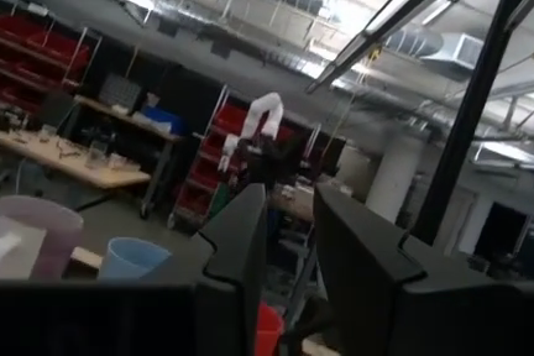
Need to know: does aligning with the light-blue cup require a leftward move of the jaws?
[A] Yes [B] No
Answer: [A] Yes
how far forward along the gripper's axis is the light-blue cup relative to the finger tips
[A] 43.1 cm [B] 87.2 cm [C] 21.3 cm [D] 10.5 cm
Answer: [C] 21.3 cm
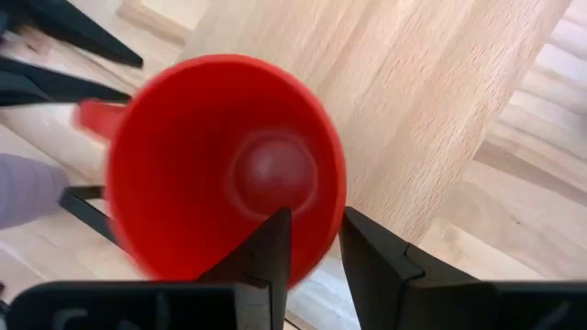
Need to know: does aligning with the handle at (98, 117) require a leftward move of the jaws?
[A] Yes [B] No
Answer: [A] Yes
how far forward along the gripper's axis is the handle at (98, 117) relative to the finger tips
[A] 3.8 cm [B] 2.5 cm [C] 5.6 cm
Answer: [B] 2.5 cm
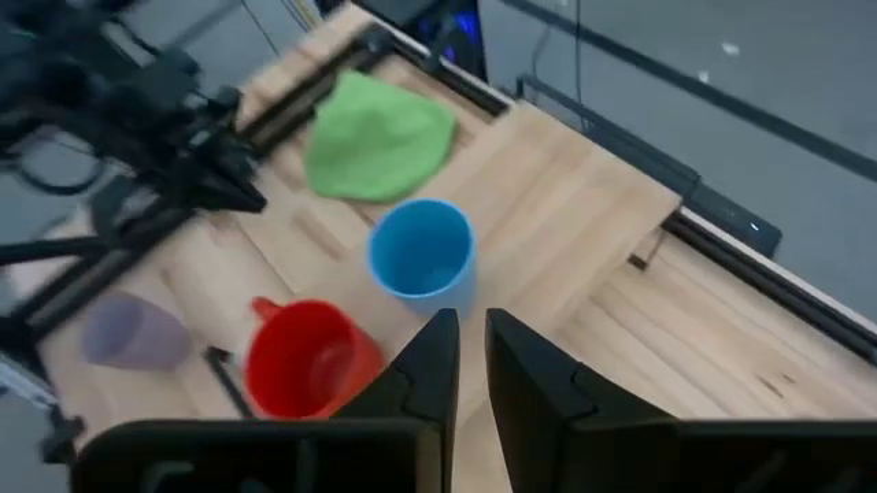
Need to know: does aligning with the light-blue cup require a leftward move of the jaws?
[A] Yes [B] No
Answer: [A] Yes
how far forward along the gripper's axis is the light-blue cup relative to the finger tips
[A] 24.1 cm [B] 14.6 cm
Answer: [A] 24.1 cm
